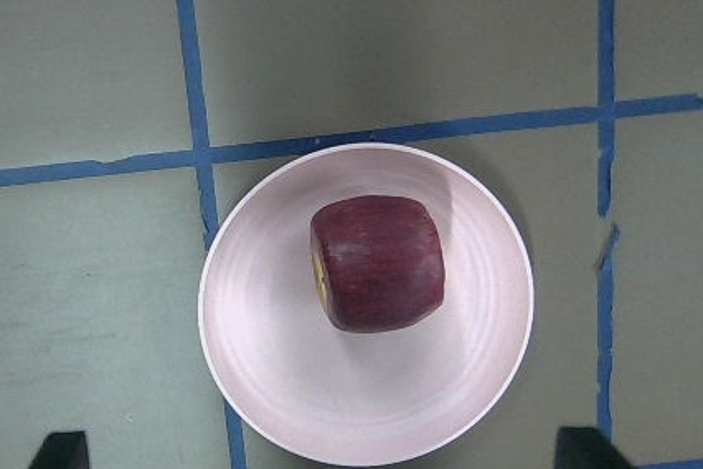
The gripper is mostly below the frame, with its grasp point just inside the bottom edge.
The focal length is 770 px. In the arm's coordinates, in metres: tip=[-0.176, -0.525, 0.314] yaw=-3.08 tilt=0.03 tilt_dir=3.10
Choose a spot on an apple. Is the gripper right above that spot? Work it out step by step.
Apple: pixel (373, 243)
Where the gripper would land: (279, 219)
Error right in the image ~ 0.047 m
Error up in the image ~ -0.004 m
Image right, in the arm's axes = (cos(yaw), sin(yaw)) = (cos(-3.08), sin(-3.08)) = (-0.998, -0.062)
Image up, in the arm's axes = (-sin(yaw), cos(yaw)) = (0.062, -0.998)
Move = error right * image right + error up * image up = 0.047 * (-0.998, -0.062) + (-0.004) * (0.062, -0.998) = (-0.047, 0.001) m
Goal = tip + move = (-0.176, -0.525) + (-0.047, 0.001) = (-0.223, -0.524) m
Length of the move = sqrt((-0.047)**2 + 0.001**2) = 0.047 m
Lined up (within 0.02 m)? 0.047 >= 0.02, so no
